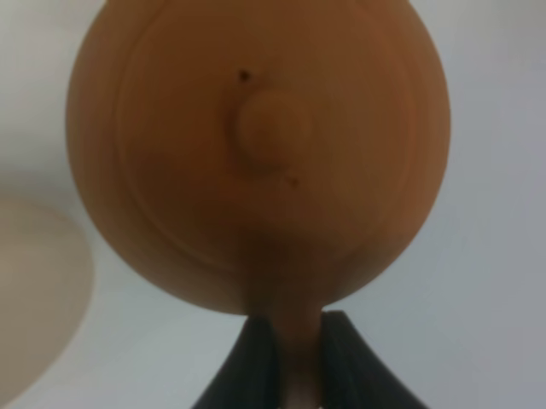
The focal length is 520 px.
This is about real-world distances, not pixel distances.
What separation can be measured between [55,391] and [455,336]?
9.25 inches

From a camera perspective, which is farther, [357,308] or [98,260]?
[357,308]

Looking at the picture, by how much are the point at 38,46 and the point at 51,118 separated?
30 millimetres

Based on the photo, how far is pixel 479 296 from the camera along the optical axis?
31.2 cm

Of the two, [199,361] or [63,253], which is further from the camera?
[199,361]

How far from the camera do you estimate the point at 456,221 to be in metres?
0.315

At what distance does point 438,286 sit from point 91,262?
205mm

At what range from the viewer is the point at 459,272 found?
0.317 meters

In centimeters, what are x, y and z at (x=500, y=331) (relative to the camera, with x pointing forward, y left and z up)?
(30.7, -13.2, -7.4)

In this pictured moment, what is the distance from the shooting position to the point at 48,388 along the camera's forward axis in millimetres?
284

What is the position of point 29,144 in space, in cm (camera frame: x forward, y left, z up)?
(21.0, 9.8, 2.4)

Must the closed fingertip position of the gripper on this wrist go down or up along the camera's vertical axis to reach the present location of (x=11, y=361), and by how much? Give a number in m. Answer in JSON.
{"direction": "down", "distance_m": 0.045}

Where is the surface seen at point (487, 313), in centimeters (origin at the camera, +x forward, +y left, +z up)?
(31.0, -12.6, -6.4)

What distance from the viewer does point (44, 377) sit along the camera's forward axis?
277mm

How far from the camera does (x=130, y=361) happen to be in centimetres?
33.5

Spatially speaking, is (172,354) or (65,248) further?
(172,354)

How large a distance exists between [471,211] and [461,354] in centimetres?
8.9

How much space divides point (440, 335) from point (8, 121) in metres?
0.267

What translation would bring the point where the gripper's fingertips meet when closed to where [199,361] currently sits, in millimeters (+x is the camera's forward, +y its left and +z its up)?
(286, 61, -92)

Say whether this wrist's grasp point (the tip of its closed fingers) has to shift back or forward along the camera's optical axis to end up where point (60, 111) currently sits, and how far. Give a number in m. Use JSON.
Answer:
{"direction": "forward", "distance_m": 0.094}

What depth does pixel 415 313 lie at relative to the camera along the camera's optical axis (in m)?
0.335

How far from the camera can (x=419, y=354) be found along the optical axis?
0.337 meters

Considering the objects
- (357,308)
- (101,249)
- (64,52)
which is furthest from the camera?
(357,308)

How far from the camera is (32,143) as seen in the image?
21.1 cm

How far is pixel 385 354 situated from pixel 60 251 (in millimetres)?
216

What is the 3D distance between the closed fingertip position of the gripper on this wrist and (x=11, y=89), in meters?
0.144

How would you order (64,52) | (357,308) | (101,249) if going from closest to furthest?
(64,52)
(101,249)
(357,308)
